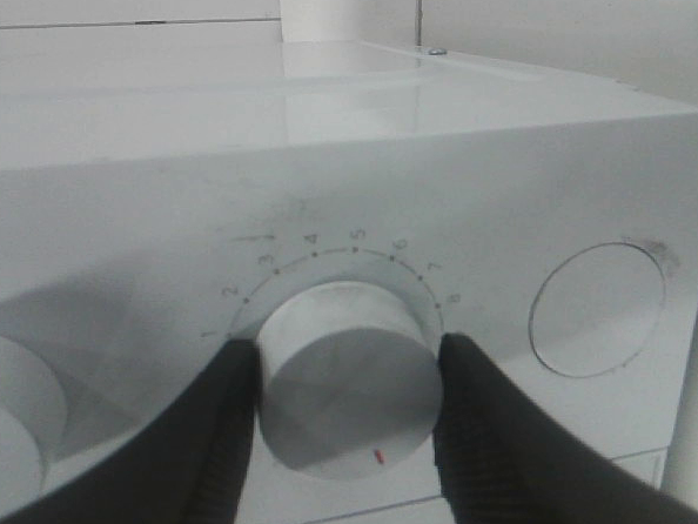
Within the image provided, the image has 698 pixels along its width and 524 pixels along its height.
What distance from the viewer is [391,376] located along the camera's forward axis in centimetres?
11.0

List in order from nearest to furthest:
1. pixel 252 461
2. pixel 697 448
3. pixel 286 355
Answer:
pixel 286 355 → pixel 252 461 → pixel 697 448

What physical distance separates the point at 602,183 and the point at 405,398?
0.06 m

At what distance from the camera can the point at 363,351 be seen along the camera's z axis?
0.11 metres

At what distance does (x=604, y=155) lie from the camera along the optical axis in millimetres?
124

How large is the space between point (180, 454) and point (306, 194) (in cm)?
5.3

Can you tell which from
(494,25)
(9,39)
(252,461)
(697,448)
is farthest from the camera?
(9,39)

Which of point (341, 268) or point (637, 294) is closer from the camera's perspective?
point (341, 268)

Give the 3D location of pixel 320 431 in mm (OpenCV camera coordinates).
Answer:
(-5, 32, 112)

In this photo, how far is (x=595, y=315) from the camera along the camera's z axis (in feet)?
0.46

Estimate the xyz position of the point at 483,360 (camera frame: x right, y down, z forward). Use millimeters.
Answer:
(25, 18, 109)

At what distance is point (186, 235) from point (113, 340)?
0.084 feet

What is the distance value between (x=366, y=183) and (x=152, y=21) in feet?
2.46

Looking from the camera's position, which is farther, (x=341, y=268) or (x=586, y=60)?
(x=586, y=60)

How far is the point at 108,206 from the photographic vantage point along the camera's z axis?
105 millimetres

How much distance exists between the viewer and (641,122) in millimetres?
123

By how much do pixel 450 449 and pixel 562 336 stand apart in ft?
0.16

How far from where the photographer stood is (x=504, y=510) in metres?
0.08

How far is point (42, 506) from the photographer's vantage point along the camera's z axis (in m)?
0.06

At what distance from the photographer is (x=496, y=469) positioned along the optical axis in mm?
82

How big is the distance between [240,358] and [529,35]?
0.19 m

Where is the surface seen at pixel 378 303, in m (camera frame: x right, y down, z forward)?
(0.006, 0.008, 0.114)

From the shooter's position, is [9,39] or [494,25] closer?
[494,25]
